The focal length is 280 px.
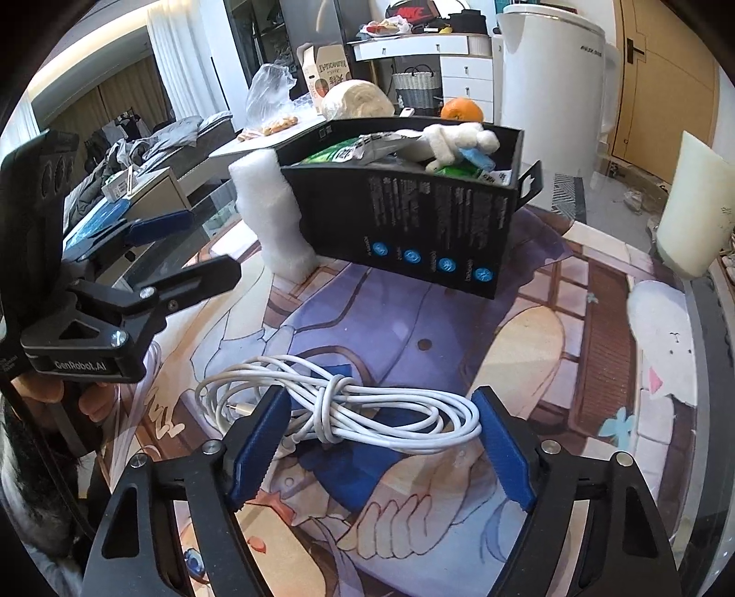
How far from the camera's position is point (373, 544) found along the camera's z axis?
0.091m

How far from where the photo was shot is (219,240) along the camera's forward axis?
249 millimetres

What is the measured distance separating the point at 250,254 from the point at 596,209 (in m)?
0.343

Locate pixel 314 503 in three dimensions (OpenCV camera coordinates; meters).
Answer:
(-0.030, 0.084, 0.105)

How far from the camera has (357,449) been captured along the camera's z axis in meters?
0.120

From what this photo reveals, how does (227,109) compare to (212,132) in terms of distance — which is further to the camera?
(227,109)

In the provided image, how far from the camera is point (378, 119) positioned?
0.204m

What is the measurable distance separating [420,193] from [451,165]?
74mm

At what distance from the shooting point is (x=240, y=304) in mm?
187

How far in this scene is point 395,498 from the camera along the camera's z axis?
104mm

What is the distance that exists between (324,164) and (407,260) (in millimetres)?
76

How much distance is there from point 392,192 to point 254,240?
0.160 metres

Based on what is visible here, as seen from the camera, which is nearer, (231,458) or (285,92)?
(231,458)

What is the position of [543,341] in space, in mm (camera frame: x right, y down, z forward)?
(91, 13, 139)

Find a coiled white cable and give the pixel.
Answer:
[368, 413]

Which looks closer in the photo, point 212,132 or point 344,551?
point 344,551

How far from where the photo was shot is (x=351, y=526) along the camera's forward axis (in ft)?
0.320

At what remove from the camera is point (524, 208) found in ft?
0.706
